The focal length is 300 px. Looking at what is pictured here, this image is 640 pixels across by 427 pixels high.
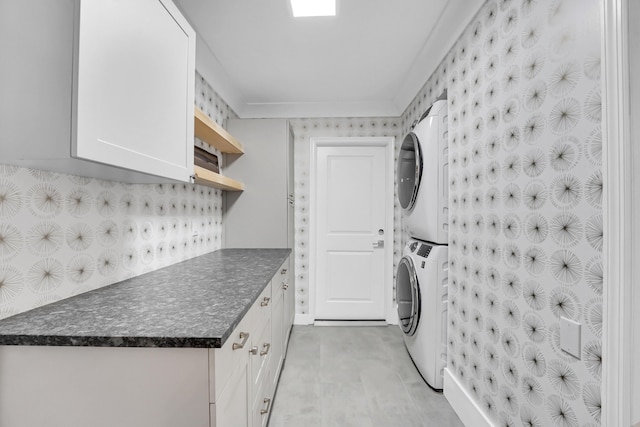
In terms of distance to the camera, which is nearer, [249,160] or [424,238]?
[424,238]

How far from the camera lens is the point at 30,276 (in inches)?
38.3

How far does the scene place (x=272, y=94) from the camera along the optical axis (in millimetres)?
2922

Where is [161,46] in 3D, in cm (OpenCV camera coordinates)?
(-58, -61, 108)

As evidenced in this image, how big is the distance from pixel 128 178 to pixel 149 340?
30.8 inches

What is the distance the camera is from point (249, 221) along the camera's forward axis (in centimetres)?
271

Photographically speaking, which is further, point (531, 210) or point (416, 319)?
point (416, 319)

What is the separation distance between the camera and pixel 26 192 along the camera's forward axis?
963mm

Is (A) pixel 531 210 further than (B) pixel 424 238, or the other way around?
(B) pixel 424 238

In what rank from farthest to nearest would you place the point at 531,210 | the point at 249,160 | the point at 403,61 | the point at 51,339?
the point at 249,160 > the point at 403,61 > the point at 531,210 > the point at 51,339

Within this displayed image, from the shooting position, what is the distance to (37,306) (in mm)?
985

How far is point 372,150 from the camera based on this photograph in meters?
3.28

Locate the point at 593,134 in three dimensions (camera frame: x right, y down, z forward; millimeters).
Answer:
(836, -241, 906)

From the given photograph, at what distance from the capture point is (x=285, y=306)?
2.39m

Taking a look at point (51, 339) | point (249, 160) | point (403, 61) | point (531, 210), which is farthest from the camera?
point (249, 160)

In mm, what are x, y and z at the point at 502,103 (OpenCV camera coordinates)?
(842, -507, 1366)

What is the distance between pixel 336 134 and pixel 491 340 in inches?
94.8

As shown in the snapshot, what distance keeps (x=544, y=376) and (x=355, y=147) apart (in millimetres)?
2591

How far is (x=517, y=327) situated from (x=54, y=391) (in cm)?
161

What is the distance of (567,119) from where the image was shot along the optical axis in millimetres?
1000

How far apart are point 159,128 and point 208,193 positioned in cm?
140

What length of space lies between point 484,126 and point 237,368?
156cm

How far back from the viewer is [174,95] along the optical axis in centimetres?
117
